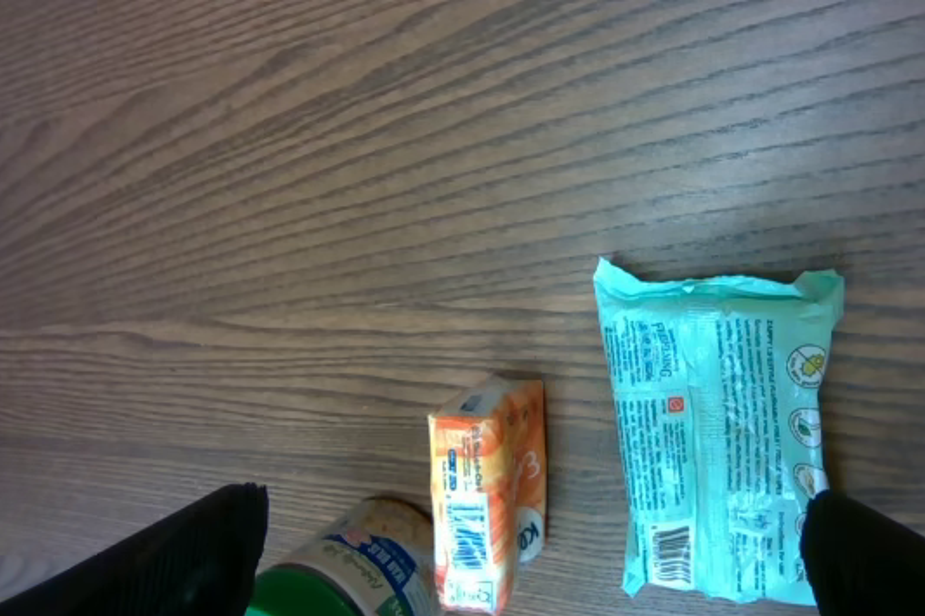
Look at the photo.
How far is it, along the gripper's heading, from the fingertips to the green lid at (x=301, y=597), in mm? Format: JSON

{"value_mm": 66}

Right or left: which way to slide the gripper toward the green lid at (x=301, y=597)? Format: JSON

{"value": "left"}

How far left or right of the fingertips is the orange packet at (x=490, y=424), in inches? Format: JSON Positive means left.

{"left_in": 0.6}

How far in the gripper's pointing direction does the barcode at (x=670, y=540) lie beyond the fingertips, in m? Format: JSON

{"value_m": 0.074}

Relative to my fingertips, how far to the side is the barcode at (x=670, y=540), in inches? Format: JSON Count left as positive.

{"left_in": -1.8}

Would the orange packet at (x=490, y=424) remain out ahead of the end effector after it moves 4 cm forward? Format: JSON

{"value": true}

